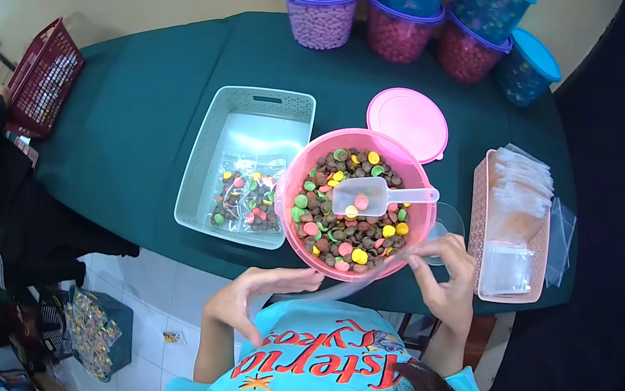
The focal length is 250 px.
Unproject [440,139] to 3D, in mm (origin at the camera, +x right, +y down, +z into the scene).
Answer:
(300, -125, 513)

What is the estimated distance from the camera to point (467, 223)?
473 mm

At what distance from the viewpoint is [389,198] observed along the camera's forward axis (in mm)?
324

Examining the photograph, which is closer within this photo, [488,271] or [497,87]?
[488,271]

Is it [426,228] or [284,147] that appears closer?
[426,228]

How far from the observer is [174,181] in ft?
1.724

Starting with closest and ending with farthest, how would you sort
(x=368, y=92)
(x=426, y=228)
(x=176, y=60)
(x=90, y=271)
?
(x=426, y=228) → (x=368, y=92) → (x=176, y=60) → (x=90, y=271)

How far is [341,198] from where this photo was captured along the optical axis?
0.368 meters

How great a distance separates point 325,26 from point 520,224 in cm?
66.8

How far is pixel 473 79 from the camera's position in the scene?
542mm

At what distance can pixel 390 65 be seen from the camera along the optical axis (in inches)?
22.82

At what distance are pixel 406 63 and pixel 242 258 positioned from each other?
0.647m

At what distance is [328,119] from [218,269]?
41.1 cm

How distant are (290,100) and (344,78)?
0.560 ft

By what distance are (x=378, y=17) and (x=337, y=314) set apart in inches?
24.75

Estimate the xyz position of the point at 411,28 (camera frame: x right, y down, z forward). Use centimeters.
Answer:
(25.2, -40.3, 47.4)

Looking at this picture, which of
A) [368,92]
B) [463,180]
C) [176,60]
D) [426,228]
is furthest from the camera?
[176,60]

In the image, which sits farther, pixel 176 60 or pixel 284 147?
pixel 176 60

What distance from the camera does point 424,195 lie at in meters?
0.312

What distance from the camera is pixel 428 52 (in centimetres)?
59.5

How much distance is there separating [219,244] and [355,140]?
34.3cm

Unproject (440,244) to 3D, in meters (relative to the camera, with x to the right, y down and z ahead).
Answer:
(0.123, 0.048, 0.213)

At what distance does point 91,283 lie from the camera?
118.6 centimetres
